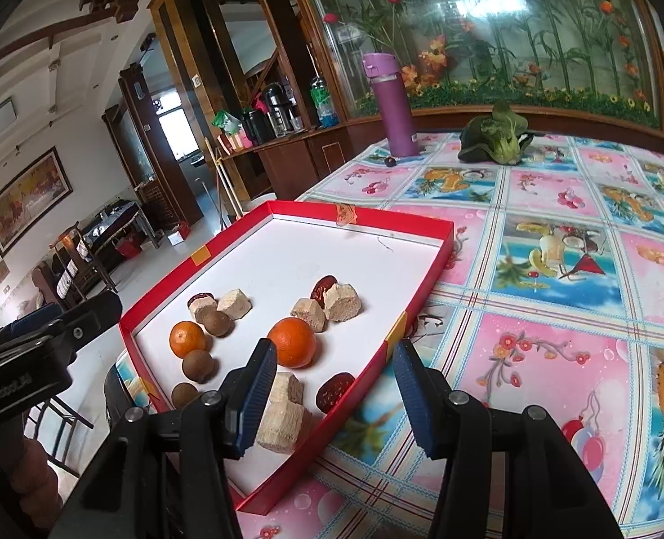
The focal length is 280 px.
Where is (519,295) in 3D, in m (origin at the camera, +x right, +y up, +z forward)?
(0.142, -0.020, 0.175)

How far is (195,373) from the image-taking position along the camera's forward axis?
7.07 inches

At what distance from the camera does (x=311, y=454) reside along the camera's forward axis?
0.400 feet

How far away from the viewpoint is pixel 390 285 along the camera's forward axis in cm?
22.4

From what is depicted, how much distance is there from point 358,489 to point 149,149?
12.879 ft

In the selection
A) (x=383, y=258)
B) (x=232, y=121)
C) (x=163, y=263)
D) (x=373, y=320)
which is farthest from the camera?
(x=163, y=263)

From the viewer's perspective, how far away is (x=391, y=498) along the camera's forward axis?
100mm

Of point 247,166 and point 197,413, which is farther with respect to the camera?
point 247,166

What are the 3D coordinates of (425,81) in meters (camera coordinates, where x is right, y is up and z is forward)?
(0.449, 0.907, 1.056)

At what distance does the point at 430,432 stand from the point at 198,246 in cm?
292.6

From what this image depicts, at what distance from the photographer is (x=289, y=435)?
0.12 m

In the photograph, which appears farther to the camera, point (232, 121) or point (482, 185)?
point (232, 121)

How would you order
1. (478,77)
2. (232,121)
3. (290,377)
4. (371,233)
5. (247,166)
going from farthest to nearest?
(247,166) → (232,121) → (478,77) → (371,233) → (290,377)

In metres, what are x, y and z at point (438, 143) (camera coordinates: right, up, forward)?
(0.234, 0.278, 0.531)

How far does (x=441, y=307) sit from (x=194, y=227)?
3636 millimetres

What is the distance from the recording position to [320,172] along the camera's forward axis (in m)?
1.52

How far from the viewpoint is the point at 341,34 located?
109.2 centimetres

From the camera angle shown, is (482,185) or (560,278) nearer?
(560,278)

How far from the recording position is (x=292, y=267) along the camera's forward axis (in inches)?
11.07

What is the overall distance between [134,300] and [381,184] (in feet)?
8.78

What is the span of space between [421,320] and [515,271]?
9.5 cm

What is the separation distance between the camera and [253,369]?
0.301 ft

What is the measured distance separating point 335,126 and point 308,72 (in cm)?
43.5
